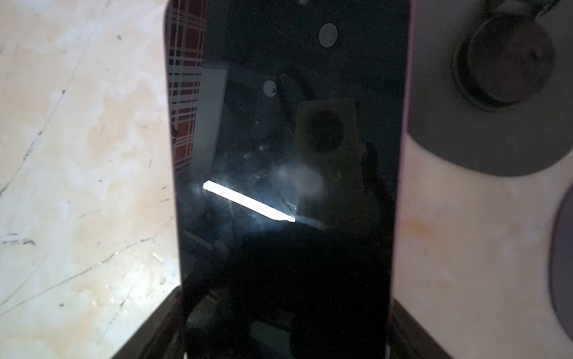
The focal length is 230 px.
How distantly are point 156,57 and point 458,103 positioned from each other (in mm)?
132

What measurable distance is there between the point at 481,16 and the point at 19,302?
23.5 cm

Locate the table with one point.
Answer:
[47, 148]

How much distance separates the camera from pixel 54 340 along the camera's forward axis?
0.342 ft

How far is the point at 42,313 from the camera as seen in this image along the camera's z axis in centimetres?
10.4

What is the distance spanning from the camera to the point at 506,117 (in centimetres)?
9.9

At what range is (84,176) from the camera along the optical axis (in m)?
0.103

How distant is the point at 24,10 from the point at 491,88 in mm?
208

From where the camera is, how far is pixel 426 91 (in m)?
0.099

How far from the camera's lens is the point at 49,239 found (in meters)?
0.104

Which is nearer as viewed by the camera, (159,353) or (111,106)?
(159,353)

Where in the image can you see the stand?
(503, 82)

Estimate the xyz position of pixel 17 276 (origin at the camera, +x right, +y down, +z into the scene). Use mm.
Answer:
(-124, 42, 104)

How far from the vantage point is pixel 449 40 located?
9.9 centimetres

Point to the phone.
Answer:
[285,129]

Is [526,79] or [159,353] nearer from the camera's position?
[159,353]

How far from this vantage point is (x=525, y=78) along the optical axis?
94 millimetres

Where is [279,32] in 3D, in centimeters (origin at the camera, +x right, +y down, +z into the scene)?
(-0.2, -3.8, 6.3)

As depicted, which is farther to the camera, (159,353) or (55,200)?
(55,200)

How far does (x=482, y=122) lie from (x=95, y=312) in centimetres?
18.5
